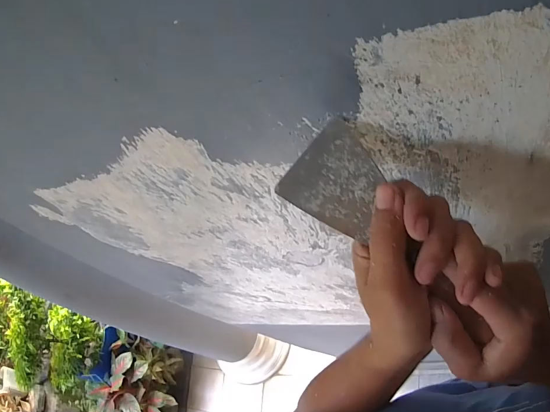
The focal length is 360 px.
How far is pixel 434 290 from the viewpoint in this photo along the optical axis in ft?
0.624

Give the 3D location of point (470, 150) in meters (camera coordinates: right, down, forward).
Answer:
(0.128, -0.037, 0.211)

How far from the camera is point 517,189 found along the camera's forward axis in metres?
0.238

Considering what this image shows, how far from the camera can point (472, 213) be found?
280 mm

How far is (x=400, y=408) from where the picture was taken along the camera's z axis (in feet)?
0.929

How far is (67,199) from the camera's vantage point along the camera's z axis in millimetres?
354

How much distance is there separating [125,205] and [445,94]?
308mm

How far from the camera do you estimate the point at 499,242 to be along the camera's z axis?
1.040 feet

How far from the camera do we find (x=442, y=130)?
0.200 metres

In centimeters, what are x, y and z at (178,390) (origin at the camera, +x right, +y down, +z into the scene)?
(-61.6, 112.0, 195.6)

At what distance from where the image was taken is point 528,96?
6.25 inches

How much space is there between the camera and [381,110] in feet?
0.640

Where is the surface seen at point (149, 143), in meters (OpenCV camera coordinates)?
(-0.092, -0.046, 0.251)

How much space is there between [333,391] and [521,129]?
0.271 m
